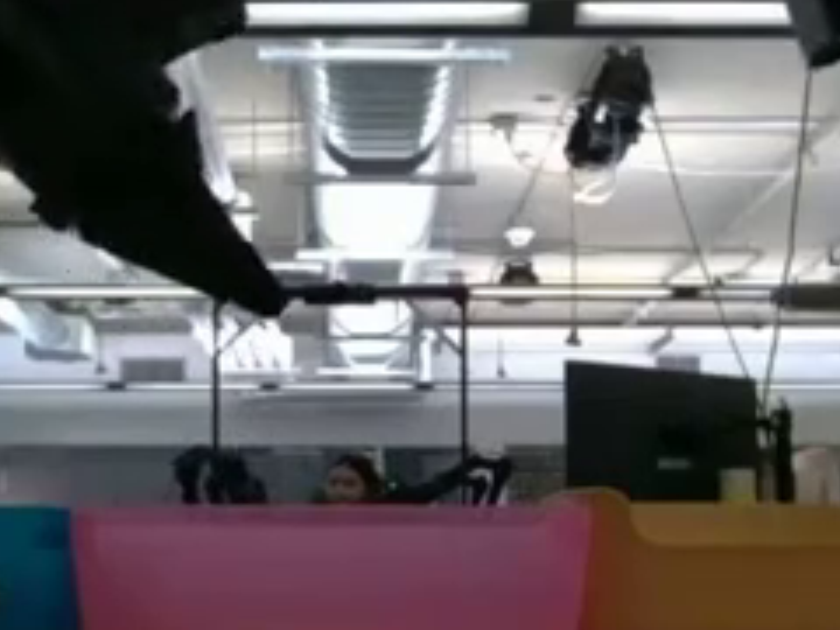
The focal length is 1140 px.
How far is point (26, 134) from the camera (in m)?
0.338
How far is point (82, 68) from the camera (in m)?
0.338
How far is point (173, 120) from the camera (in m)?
0.381
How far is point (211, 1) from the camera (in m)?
0.406
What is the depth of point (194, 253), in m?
0.408
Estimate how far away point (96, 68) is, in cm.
33.8
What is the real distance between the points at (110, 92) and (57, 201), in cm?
3.6
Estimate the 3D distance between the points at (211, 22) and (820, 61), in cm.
21.9
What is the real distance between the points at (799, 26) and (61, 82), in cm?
21.9
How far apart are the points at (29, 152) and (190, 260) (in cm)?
8.1
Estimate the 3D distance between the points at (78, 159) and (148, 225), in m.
0.062
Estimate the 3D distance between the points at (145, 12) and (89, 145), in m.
0.090
